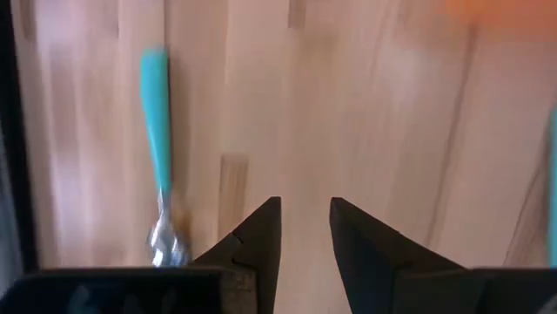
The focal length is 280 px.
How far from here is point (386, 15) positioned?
187 millimetres

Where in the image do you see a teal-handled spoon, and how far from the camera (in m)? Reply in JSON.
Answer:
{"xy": [157, 149], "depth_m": 0.231}

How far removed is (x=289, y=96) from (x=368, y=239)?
0.506 ft

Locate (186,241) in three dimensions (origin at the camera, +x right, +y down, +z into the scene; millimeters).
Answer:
(-83, 72, 249)

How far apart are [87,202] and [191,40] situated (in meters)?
0.177

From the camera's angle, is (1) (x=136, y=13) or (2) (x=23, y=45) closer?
(1) (x=136, y=13)

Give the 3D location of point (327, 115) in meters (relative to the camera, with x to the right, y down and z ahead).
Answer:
(0.034, -0.032, 0.207)

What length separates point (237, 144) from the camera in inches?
8.79

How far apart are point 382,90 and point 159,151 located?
0.587 feet

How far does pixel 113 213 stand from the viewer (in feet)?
0.840

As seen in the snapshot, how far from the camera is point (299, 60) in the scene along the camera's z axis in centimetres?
20.3

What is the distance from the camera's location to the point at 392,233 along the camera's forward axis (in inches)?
2.96

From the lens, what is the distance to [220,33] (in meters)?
0.209

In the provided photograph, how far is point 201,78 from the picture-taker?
0.715ft

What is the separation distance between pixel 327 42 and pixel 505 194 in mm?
164

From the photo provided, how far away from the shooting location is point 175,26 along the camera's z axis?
21.4 cm

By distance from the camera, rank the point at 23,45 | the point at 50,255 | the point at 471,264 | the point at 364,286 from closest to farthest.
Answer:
the point at 364,286, the point at 471,264, the point at 23,45, the point at 50,255

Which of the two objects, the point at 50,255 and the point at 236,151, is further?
the point at 50,255
